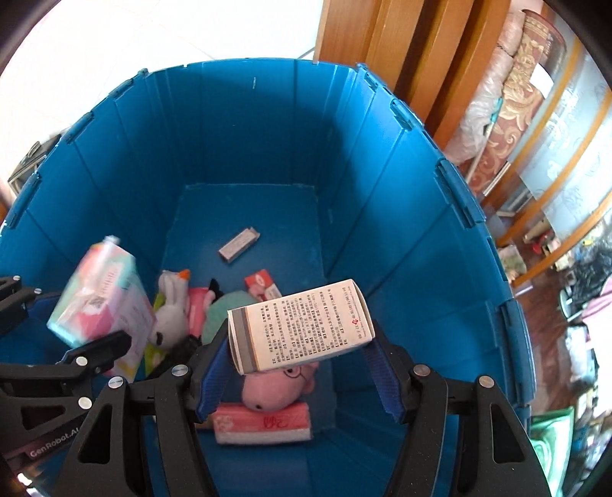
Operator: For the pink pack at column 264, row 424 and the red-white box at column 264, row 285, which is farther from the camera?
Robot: red-white box
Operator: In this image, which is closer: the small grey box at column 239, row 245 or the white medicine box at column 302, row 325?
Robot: white medicine box
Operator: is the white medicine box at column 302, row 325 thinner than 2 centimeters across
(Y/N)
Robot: N
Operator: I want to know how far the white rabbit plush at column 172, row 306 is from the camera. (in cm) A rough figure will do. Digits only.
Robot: 30
